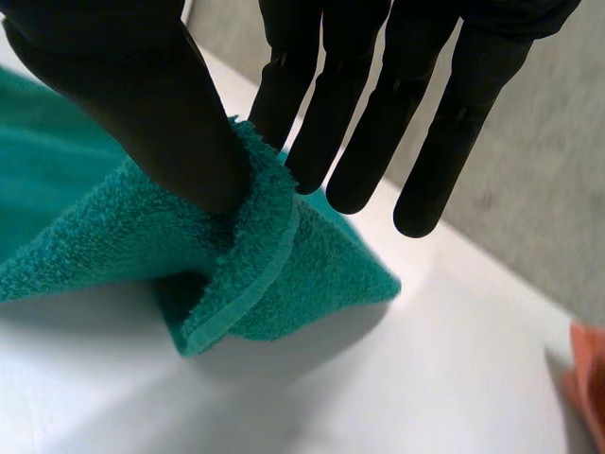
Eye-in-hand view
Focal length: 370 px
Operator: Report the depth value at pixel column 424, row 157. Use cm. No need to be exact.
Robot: roughly 12cm
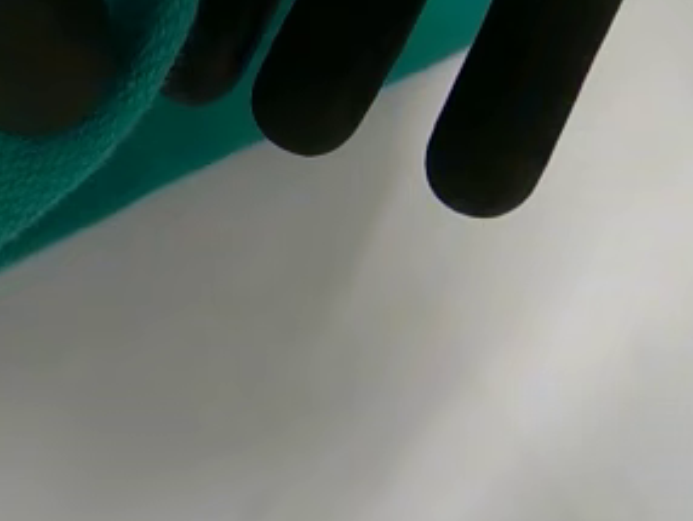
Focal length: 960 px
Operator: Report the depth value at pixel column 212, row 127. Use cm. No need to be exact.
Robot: roughly 18cm
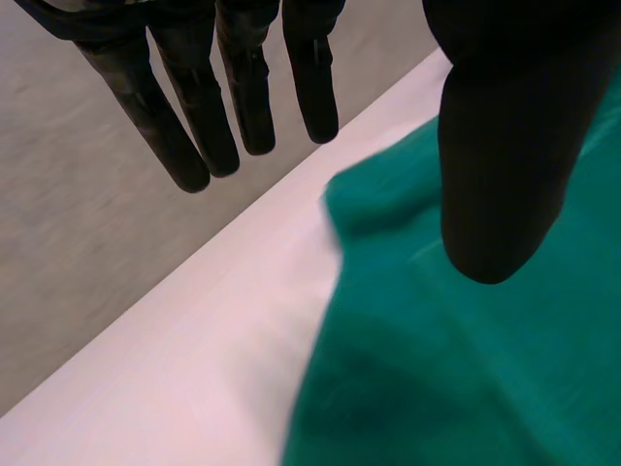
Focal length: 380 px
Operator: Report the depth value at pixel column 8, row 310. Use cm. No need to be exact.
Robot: roughly 52cm
